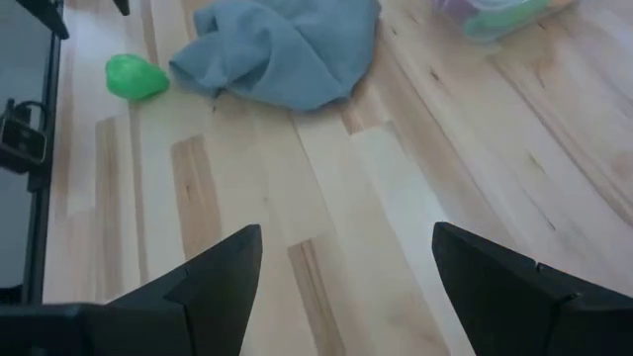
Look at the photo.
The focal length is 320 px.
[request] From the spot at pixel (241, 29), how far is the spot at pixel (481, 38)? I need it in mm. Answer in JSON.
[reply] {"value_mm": 238}
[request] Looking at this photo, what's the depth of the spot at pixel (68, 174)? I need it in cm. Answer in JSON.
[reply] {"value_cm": 35}
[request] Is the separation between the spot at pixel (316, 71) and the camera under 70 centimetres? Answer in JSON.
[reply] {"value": true}
